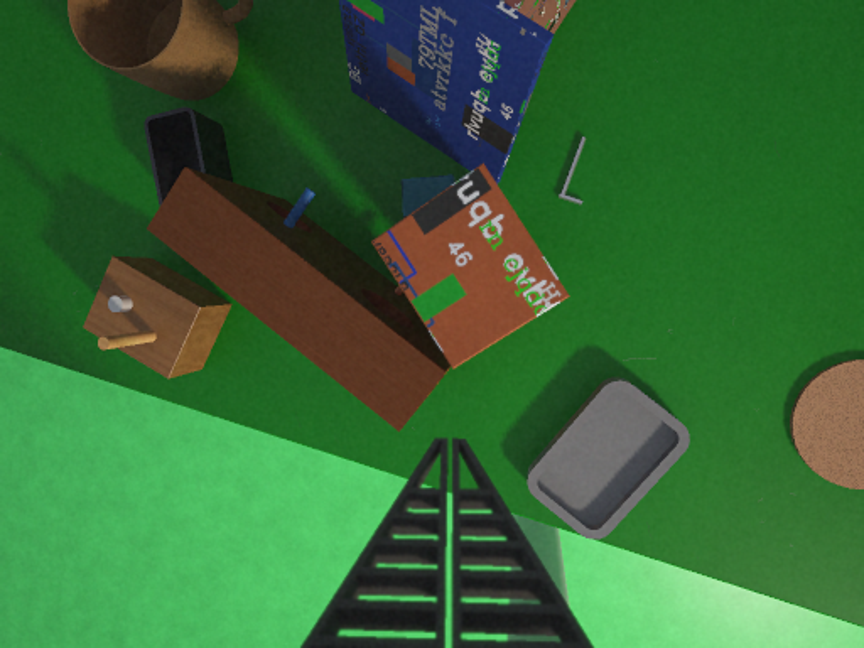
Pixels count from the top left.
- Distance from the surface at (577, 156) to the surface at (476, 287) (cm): 20.1
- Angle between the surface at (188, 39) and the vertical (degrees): 1
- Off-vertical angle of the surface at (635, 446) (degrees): 90
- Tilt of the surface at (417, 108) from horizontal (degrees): 68
